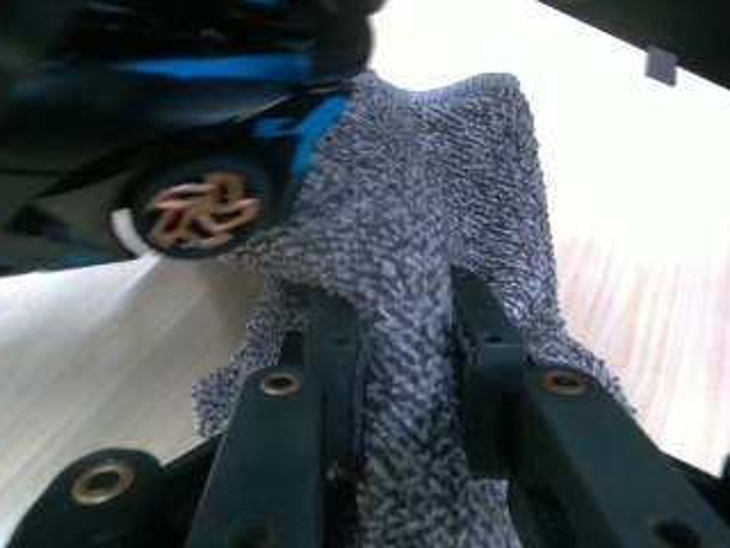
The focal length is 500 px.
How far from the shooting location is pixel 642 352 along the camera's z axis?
0.197m

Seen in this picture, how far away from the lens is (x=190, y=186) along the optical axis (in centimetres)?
6.9

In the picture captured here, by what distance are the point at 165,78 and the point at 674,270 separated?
0.789ft

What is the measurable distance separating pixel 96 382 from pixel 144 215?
0.302ft

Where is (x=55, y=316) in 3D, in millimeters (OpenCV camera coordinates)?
(-94, 13, 147)

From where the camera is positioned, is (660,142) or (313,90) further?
(660,142)

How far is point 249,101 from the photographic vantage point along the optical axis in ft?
0.217

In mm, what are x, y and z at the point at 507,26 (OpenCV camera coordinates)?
(97, -169, 341)

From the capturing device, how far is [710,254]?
0.808 feet

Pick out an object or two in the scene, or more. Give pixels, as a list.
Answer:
- bunched grey cloth (423, 218)

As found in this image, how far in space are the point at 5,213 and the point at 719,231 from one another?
0.993 ft

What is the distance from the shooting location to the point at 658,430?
0.177 meters

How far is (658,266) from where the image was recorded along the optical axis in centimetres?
23.1

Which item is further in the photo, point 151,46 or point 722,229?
point 722,229

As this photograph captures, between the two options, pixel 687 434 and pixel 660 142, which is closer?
pixel 687 434

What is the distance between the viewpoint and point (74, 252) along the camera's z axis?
71mm

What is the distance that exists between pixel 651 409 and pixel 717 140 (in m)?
0.227

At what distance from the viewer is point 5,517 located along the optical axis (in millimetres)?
115
